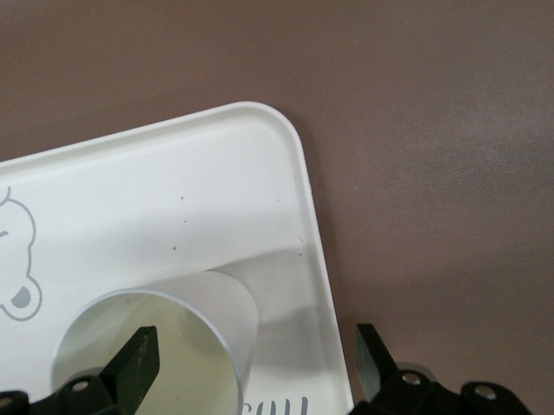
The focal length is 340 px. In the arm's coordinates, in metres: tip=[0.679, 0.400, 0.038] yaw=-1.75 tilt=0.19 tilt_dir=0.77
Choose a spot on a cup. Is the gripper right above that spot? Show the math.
Cup: at (202, 313)
Spot straight below the gripper: (257, 330)
Error right in the picture ≈ -0.014 m
Error up in the picture ≈ 0.019 m
Picture right, in the arm's axes = (cos(yaw), sin(yaw)) = (cos(-1.75), sin(-1.75)) = (-0.178, -0.984)
Picture up, in the arm's axes = (-sin(yaw), cos(yaw)) = (0.984, -0.178)
Move = error right × picture right + error up × picture up = -0.014 × (-0.178, -0.984) + 0.019 × (0.984, -0.178) = (0.021, 0.010) m
Goal = tip + move = (0.679, 0.400) + (0.021, 0.010) = (0.700, 0.410) m
Length of the move = √(0.021² + 0.010²) = 0.023 m
Lined up (within 0.02 m)? 0.023 ≥ 0.02, so no
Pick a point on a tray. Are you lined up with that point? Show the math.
Tray: at (202, 190)
Spot straight below the gripper: (257, 330)
Error right in the picture ≈ -0.039 m
Error up in the picture ≈ 0.071 m
Picture right, in the arm's axes = (cos(yaw), sin(yaw)) = (cos(-1.75), sin(-1.75)) = (-0.178, -0.984)
Picture up, in the arm's axes = (-sin(yaw), cos(yaw)) = (0.984, -0.178)
Move = error right × picture right + error up × picture up = -0.039 × (-0.178, -0.984) + 0.071 × (0.984, -0.178) = (0.077, 0.026) m
Goal = tip + move = (0.679, 0.400) + (0.077, 0.026) = (0.756, 0.426) m
Length of the move = √(0.077² + 0.026²) = 0.081 m
Lined up (within 0.02 m)? 0.081 ≥ 0.02, so no
